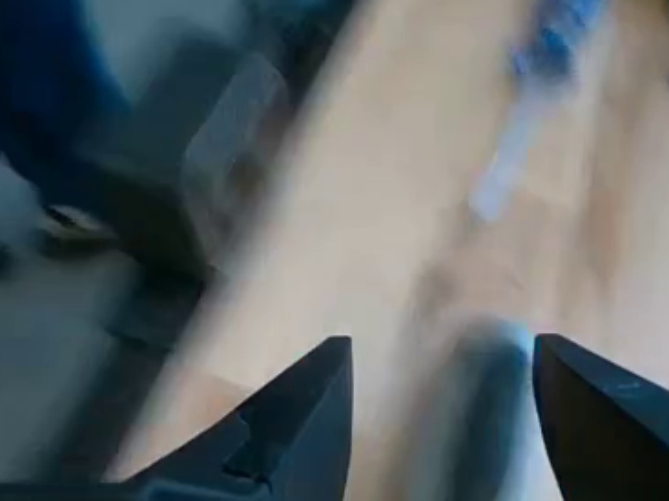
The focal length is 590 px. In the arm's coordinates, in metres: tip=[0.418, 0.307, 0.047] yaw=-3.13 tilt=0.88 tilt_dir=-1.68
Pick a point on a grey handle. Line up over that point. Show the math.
Grey handle: pixel (463, 421)
Where the gripper would land: (398, 429)
Gap right in the picture ≈ 0.018 m
Gap up in the picture ≈ 0.002 m
Picture right, in the arm's axes = (cos(yaw), sin(yaw)) = (cos(-3.13), sin(-3.13)) = (-1.000, -0.012)
Picture up, in the arm's axes = (-sin(yaw), cos(yaw)) = (0.012, -1.000)
Move = gap right * picture right + gap up * picture up = 0.018 * (-1.000, -0.012) + 0.002 * (0.012, -1.000) = (-0.018, -0.002) m
Goal = tip + move = (0.418, 0.307) + (-0.018, -0.002) = (0.400, 0.305) m
Distance to move = sqrt((-0.018)^2 + (-0.002)^2) = 0.018 m
Lined up before the move (within 0.02 m)? 0.018 < 0.02, so yes
